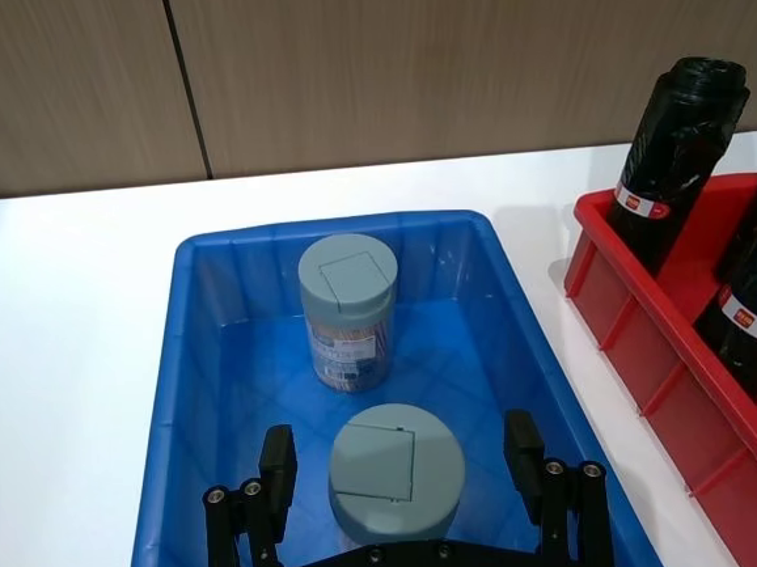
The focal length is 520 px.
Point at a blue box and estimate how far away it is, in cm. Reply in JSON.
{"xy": [473, 356], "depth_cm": 31.1}
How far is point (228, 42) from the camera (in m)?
0.365
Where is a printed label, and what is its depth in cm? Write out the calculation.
Position in the image: (654, 210)
Edge pixels: (615, 192), (666, 216)
Apparent size = √((666 - 615)² + (216 - 192)²) = 56 px
Real size ≈ 2.9 cm
Depth = focal length × real size / apparent size = 520 × 2.9 / 56 = 26.9 cm
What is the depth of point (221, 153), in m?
0.421
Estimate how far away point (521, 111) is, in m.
0.454
